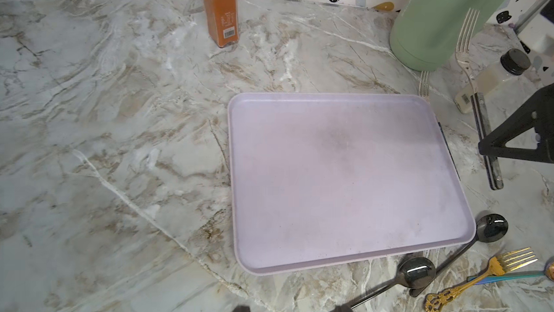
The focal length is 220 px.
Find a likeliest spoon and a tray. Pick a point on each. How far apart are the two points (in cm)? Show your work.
Likeliest spoon: pixel (416, 271), depth ≈ 30.2 cm
Tray: pixel (348, 190), depth ≈ 34.0 cm
Difference in the image plane ≈ 13.3 cm
Depth difference = 34.0 − 30.2 = 3.8 cm
Distance = √(difference in the image plane² + depth difference²) = √(13.3² + 3.8²) = 13.8 cm
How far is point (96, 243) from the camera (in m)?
0.26
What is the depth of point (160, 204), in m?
0.29
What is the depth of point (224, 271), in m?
0.28
